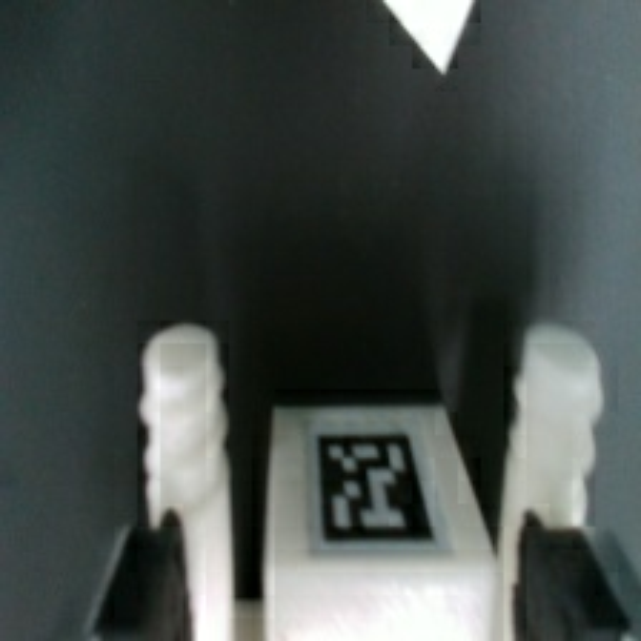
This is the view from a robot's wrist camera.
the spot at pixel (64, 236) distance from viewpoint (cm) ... 9.4
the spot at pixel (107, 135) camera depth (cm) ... 9.0
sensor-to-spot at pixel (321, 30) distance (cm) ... 8.8
